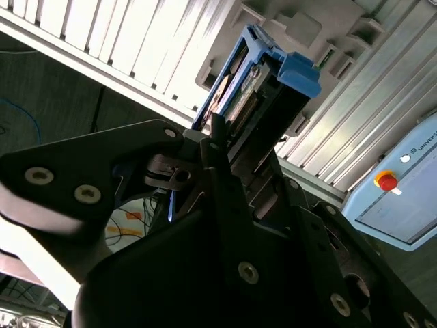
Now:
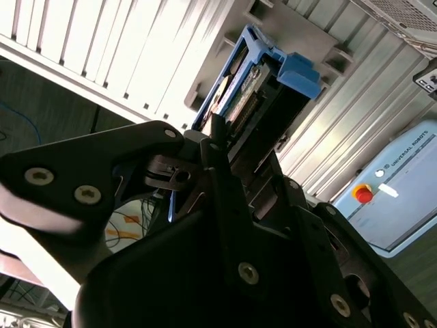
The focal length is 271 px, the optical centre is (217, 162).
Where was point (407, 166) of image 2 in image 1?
[435, 151]
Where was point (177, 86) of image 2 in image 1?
[188, 63]
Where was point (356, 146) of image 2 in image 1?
[377, 132]
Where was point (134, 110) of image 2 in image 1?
[140, 90]
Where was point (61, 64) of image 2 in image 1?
[62, 39]
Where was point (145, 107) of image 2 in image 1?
[153, 87]
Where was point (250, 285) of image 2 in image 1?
on the gripper
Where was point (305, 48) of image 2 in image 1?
[329, 19]
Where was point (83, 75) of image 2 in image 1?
[86, 51]
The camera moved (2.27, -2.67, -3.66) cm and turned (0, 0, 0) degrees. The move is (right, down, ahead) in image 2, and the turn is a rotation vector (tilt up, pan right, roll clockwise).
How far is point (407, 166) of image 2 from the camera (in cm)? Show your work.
Same point in image 1: (435, 151)
Lens distortion: small
Without the rotation = (435, 151) rotated by (0, 0, 0) degrees = (435, 151)
Disparity in x = 435 - 407 = 28 px
Pixels from centre = 435 - 217 = 218 px
Depth = (focal length × move right - pixels from centre × move ahead) / disparity = (271 × 2.27 - 218 × (-3.66)) / 28 = (615.17 - (-797.88)) / 28 = 1413.05 / 28 = 50.5 cm
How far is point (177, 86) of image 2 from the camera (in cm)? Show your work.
Same point in image 1: (188, 63)
Lens distortion: small
Without the rotation = (188, 63) rotated by (0, 0, 0) degrees = (188, 63)
Disparity in y = 63 - 86 = -23 px
Pixels from centre = 63 - 162 = -99 px
Depth = (focal length × move down - pixels from centre × move ahead) / disparity = (271 × (-2.67) - (-99) × (-3.66)) / (-23) = (-723.57 - 362.34) / (-23) = -1085.91 / (-23) = 47.2 cm
